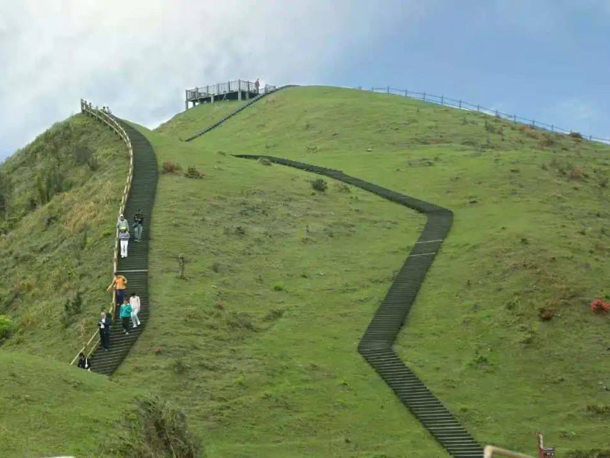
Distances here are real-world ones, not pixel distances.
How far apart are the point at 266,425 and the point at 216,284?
1265 cm

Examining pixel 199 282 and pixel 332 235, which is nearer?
pixel 199 282

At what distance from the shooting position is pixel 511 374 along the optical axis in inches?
1514

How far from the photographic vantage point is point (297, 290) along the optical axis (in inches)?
1829

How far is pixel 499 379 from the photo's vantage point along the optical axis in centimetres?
3814

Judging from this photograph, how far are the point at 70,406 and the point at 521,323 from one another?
962 inches

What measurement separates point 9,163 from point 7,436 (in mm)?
61815

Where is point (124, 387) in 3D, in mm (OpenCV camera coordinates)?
(-5100, 4489, 26250)

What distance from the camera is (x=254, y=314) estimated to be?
4274 cm

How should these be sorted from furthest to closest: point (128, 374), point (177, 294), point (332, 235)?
point (332, 235) > point (177, 294) > point (128, 374)

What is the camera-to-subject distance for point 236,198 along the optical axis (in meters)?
57.7

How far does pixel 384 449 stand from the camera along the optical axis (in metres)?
32.4

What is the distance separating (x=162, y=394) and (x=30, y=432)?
42.7 feet

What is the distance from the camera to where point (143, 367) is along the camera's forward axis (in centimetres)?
3528

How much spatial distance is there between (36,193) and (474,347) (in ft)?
121

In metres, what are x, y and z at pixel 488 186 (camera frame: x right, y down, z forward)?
(12.81, -2.94, 64.71)

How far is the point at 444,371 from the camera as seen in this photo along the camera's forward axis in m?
38.9

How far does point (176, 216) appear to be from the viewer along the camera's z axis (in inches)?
2052

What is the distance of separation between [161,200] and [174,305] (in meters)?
14.8

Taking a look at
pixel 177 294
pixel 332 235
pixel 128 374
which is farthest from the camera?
pixel 332 235

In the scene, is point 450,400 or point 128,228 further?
point 128,228

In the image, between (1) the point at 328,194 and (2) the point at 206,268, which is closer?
(2) the point at 206,268

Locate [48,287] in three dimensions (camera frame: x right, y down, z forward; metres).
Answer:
(-12.78, 2.90, 46.20)
